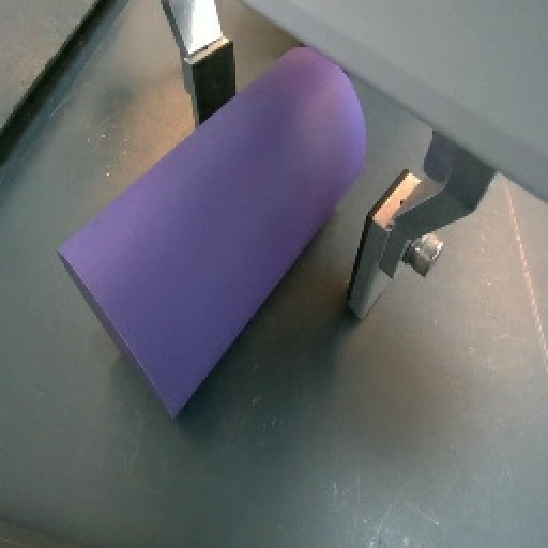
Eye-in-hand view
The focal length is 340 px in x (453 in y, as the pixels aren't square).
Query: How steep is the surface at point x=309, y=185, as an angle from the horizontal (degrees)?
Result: 59
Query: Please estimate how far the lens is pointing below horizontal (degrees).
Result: 55
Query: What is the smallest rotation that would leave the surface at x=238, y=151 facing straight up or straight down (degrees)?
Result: 8
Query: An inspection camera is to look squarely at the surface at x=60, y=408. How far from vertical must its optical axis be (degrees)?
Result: 0
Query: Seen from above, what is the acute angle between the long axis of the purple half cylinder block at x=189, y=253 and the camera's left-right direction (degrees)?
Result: 49
